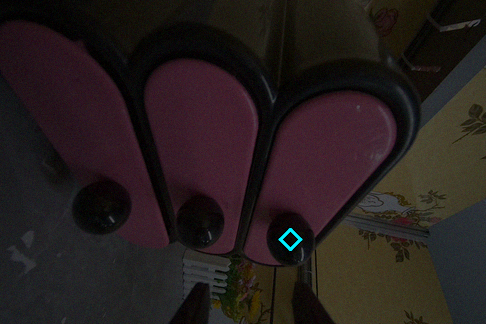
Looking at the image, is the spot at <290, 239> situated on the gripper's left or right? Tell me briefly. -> Right, no doubt.
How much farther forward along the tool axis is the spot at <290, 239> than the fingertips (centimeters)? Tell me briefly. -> Still 3.4 cm.
